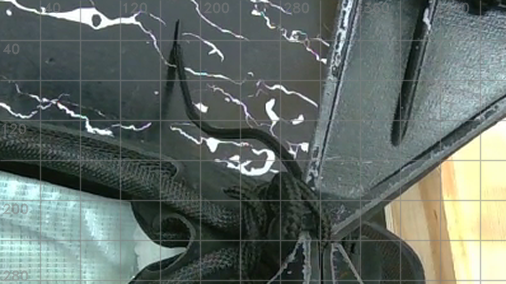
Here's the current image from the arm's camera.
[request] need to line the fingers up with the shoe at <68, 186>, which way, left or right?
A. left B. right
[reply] A
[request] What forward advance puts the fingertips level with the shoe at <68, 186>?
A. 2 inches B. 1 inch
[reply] B
